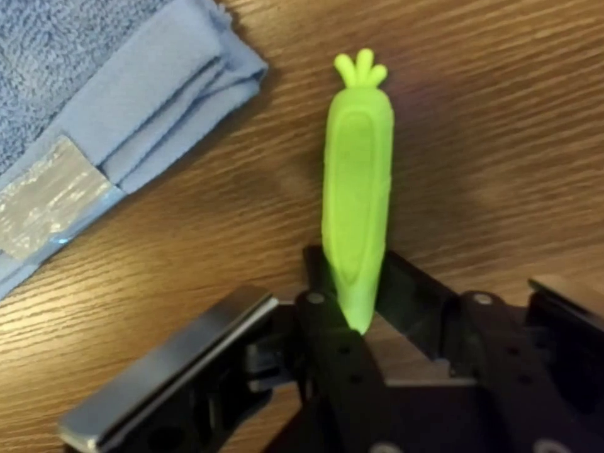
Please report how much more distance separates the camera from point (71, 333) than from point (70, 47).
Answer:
Taking point (70, 47) as the reference, point (71, 333) is farther away by 54 mm.
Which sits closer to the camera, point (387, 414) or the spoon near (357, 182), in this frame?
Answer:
Between point (387, 414) and the spoon near (357, 182), the lens is nearest to point (387, 414).
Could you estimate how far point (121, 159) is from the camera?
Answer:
The camera sees point (121, 159) at a depth of 147 mm.
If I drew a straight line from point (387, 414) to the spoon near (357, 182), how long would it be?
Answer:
From point (387, 414) to the spoon near (357, 182) it is 79 mm.
